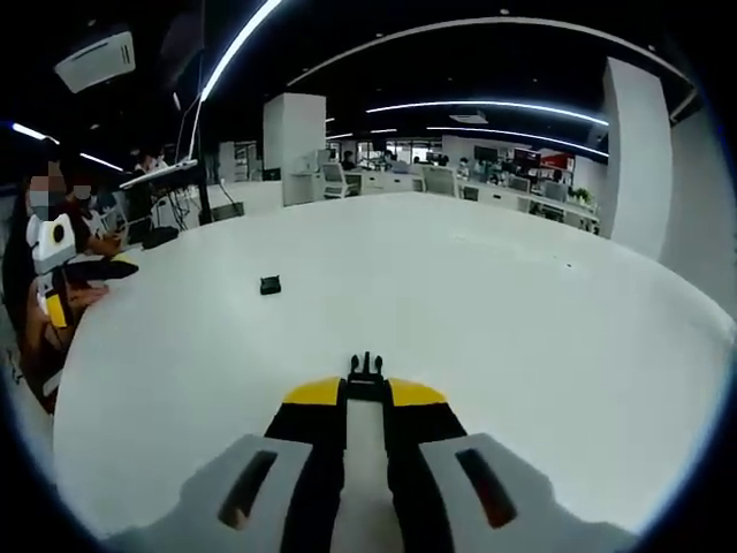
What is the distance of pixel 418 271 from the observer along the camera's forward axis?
0.273 metres

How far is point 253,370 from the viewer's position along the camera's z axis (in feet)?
0.444

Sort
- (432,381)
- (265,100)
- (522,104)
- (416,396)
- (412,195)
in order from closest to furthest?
(416,396) < (432,381) < (412,195) < (522,104) < (265,100)

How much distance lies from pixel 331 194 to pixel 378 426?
3.762m

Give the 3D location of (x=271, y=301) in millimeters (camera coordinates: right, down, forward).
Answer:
(-88, 21, 212)

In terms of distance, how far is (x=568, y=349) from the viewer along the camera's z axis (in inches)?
5.55

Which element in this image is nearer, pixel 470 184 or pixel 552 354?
pixel 552 354

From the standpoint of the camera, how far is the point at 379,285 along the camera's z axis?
0.243 meters

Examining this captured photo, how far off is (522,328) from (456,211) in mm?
558

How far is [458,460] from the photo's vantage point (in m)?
0.052

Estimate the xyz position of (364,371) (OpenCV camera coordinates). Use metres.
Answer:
(-0.001, 0.055, 0.137)

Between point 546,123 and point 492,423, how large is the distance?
6.003 metres

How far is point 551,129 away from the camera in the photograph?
335.5 cm

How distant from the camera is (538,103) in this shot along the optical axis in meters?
2.674

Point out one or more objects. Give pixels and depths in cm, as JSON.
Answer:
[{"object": "large white table", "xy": [553, 346], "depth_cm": 14.8}]

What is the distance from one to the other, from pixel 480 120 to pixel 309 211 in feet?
18.285

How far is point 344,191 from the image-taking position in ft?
10.902

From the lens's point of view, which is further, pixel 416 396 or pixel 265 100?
pixel 265 100
